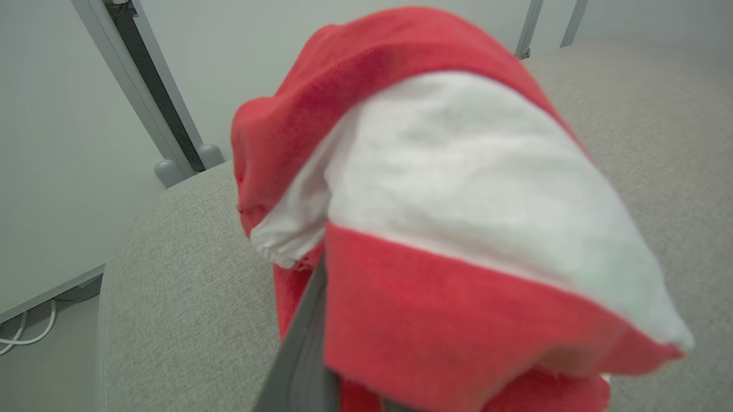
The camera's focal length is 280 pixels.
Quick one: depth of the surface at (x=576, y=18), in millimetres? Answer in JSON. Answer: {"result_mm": 809}
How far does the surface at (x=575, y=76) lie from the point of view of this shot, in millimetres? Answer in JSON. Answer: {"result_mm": 416}
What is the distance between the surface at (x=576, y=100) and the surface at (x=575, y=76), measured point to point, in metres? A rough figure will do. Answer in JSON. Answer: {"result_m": 0.10}
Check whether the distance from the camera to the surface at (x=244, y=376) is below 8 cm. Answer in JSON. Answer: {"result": false}
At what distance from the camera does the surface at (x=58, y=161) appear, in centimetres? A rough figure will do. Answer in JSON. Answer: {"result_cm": 42}
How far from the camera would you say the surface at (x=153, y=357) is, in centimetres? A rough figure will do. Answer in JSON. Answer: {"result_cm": 17}
